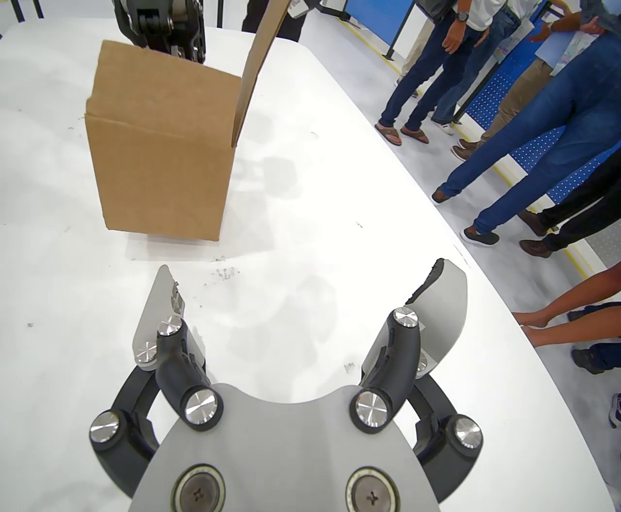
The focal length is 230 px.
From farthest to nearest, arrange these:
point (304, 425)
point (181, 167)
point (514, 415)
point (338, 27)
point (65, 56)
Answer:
point (338, 27)
point (65, 56)
point (514, 415)
point (181, 167)
point (304, 425)

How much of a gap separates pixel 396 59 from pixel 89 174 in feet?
12.809

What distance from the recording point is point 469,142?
6.879ft

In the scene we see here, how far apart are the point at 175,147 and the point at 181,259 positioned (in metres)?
0.098

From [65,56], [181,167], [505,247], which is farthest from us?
[505,247]

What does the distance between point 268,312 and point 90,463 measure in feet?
0.453

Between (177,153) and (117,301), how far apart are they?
118 millimetres

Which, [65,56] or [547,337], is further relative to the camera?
[547,337]

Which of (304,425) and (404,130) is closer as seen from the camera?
(304,425)

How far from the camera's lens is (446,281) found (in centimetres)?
8.2

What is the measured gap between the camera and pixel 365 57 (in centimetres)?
274.2

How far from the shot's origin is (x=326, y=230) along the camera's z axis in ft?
0.867

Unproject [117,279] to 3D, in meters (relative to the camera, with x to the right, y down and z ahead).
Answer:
(-0.141, 0.022, 0.180)

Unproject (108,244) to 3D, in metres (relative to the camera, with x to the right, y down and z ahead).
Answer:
(-0.158, -0.005, 0.192)

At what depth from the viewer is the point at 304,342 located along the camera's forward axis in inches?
7.64

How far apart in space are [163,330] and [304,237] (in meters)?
0.181

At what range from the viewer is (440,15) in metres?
1.181

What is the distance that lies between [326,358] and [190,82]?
0.211 m

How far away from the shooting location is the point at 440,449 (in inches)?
2.39

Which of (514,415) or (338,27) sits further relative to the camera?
(338,27)

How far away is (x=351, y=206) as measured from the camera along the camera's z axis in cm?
29.6

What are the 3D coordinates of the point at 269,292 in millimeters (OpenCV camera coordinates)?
(-28, 37, 208)

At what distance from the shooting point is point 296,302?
0.690ft
